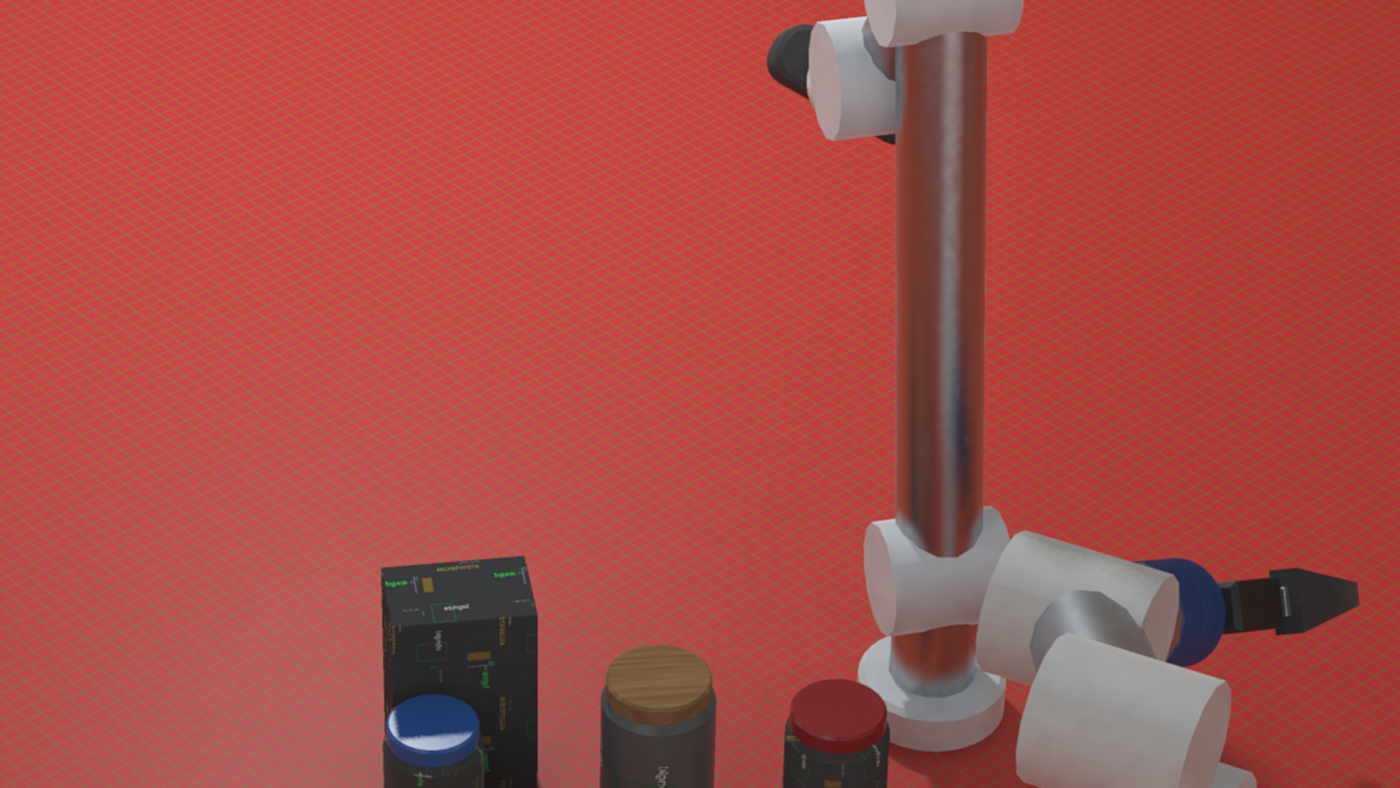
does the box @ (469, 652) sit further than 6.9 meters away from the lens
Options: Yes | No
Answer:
No
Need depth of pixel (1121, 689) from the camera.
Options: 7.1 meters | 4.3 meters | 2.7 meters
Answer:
2.7 meters
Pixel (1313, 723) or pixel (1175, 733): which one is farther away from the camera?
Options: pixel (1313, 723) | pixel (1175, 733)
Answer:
pixel (1313, 723)
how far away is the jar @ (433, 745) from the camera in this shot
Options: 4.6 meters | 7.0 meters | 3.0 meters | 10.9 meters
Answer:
3.0 meters
